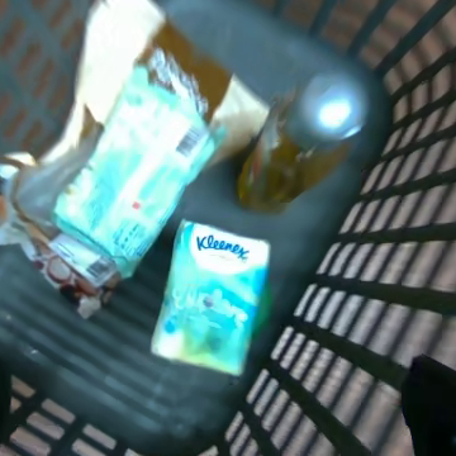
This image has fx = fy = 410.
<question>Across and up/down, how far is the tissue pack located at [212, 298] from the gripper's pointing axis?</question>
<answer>It's 1 cm to the right and 6 cm down in the gripper's frame.</answer>
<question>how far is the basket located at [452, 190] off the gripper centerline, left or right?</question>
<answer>Looks like 13 cm to the right.</answer>
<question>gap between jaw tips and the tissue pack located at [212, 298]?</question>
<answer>About 13 cm straight-line.</answer>
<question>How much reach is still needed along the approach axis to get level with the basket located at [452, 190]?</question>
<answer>About 13 cm.</answer>
